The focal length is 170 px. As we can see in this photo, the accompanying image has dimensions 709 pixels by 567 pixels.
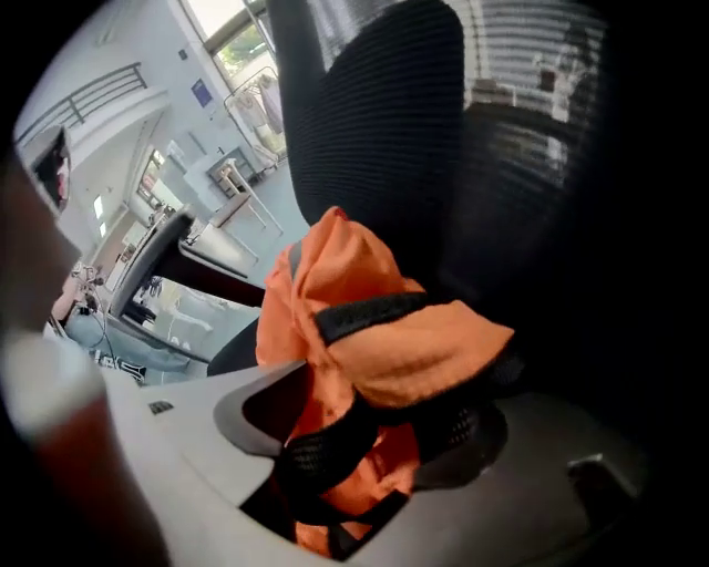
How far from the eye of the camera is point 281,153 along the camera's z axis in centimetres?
251.2

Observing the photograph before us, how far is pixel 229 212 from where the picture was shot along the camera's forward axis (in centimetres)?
95.0

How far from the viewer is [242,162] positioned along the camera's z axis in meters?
2.338

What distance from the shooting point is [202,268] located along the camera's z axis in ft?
0.810

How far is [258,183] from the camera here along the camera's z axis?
98.75 inches

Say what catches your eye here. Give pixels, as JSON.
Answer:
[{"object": "bag", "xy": [371, 332]}]

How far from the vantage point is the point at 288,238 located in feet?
4.329

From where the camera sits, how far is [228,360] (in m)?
0.314
